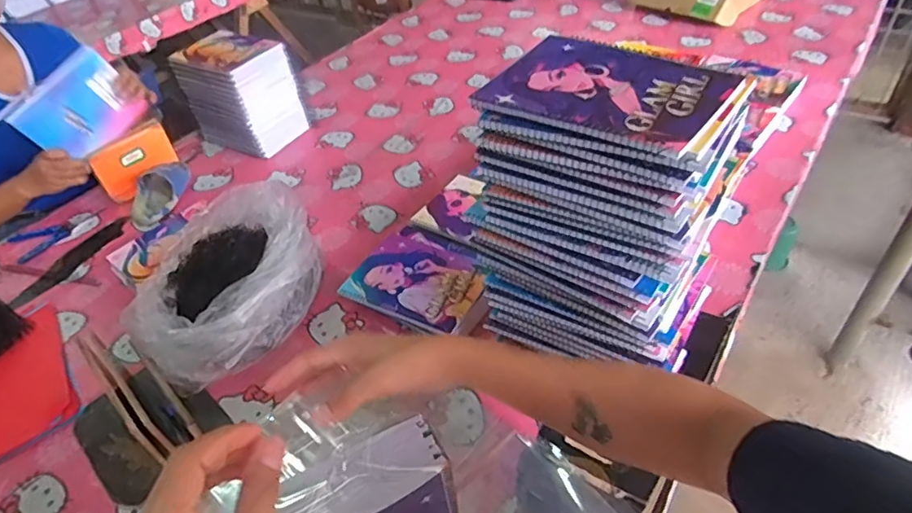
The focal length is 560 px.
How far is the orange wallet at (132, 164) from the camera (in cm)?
114.9
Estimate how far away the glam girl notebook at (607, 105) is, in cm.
49.2
